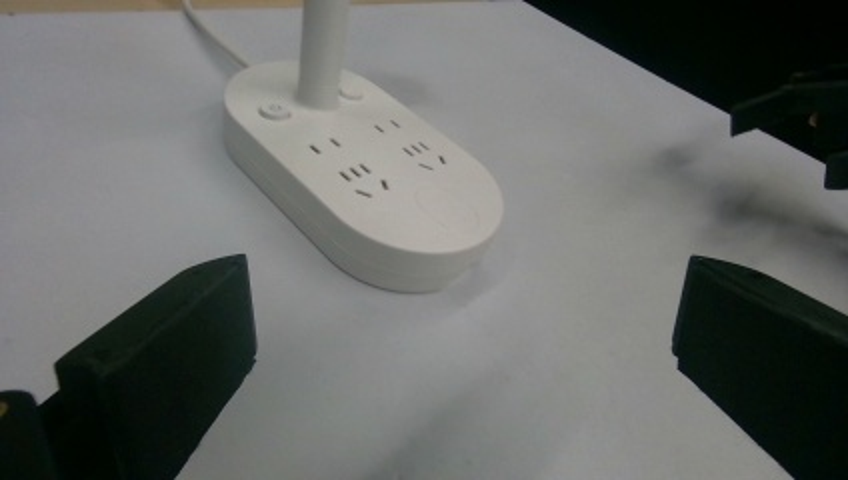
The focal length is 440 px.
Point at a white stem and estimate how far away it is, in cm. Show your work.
Position in the image: (323, 51)
Edges: (301, 51), (342, 55)
Size in the image = sqrt((342 - 301)^2 + (55 - 51)^2) = 41 px
Physical size: about 2.1 cm
Depth = focal length * physical size / size in the image = 440 * 2.1 / 41 = 22.5 cm
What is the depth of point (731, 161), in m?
0.426
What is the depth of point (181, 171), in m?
0.226
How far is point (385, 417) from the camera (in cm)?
16.7
